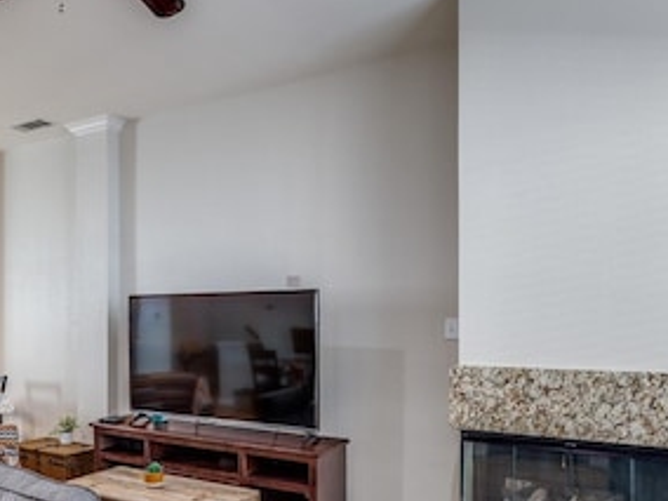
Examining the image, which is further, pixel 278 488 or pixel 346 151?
pixel 346 151

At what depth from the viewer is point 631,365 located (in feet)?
8.83

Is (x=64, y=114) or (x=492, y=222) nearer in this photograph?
(x=492, y=222)

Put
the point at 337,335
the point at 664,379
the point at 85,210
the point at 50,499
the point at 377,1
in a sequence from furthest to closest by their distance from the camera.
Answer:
1. the point at 85,210
2. the point at 337,335
3. the point at 377,1
4. the point at 664,379
5. the point at 50,499

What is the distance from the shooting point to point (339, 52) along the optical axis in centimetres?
377

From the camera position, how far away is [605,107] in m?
2.85

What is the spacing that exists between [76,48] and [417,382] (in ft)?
8.81

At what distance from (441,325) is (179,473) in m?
1.74

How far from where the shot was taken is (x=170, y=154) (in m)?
4.52

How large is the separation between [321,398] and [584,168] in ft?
6.29

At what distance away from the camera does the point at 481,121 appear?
3.06 metres

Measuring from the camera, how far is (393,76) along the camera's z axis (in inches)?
153

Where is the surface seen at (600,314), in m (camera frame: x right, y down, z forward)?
(1.07, 0.28, 2.76)

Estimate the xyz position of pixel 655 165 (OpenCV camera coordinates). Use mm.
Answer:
(1234, -308, 2754)

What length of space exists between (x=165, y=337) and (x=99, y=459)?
949mm

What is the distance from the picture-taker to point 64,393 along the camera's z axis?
4.80 metres

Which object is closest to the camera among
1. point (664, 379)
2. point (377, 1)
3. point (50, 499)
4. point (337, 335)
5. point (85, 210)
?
point (50, 499)

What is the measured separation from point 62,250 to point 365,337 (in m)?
2.75

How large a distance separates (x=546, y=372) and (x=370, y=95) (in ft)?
6.44

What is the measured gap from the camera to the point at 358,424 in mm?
3729

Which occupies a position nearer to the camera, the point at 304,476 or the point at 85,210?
the point at 304,476

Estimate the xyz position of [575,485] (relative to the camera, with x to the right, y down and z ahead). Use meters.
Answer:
(1.01, 1.02, 2.75)

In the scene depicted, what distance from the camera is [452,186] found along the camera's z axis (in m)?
3.66
